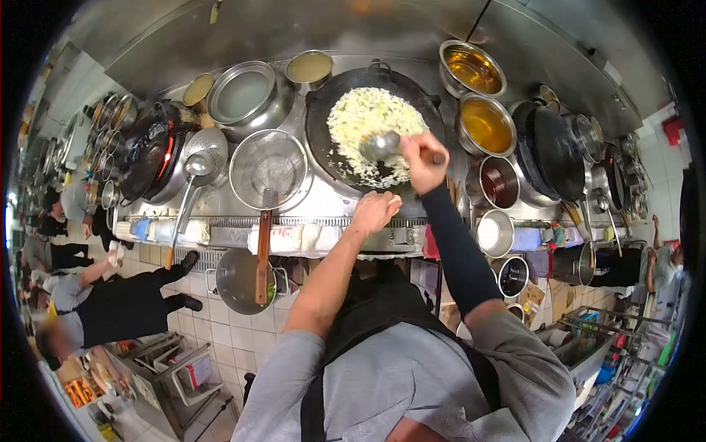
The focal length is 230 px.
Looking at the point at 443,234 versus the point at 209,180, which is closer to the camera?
the point at 443,234

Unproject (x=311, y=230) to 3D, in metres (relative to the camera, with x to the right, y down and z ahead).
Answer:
(-0.128, 0.030, 0.701)

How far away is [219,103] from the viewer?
74.5 centimetres

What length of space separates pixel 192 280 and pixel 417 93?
1959 mm

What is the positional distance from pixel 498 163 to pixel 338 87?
2.108 feet

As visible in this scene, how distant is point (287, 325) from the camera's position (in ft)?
1.19

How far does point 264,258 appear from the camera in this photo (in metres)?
0.68

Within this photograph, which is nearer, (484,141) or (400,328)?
(400,328)

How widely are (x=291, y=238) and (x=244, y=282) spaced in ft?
1.63

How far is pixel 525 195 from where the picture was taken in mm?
826

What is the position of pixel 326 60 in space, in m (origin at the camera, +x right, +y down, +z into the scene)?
(-0.104, -0.643, 0.737)

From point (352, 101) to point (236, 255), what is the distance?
0.89 metres

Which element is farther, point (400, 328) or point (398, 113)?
point (398, 113)

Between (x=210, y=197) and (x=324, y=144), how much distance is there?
22.06 inches

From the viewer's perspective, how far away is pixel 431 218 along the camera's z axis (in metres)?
0.43

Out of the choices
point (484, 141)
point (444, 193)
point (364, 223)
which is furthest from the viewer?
point (484, 141)

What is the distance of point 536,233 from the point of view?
2.428ft

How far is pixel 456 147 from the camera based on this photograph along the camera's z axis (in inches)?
33.43

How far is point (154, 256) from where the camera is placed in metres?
1.48

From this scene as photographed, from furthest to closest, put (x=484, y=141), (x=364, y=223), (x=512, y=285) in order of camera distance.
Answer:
(x=484, y=141) > (x=512, y=285) > (x=364, y=223)

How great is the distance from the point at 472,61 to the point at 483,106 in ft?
0.84

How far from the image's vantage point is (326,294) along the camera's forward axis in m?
0.41

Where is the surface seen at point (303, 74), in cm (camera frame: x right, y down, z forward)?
(-19.6, -59.0, 75.7)
